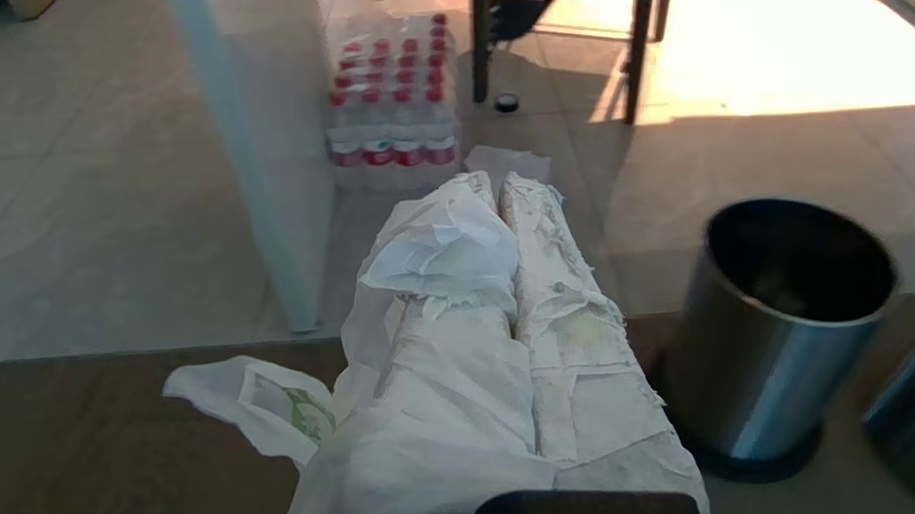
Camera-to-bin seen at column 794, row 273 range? about 0.778 m
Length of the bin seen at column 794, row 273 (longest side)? about 0.358 m
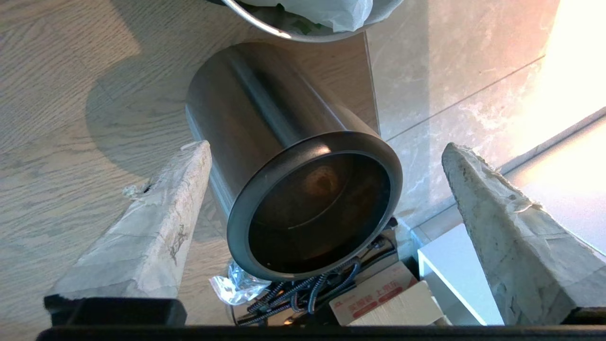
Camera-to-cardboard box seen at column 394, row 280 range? about 1.018 m
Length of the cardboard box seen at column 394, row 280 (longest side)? about 0.287 m
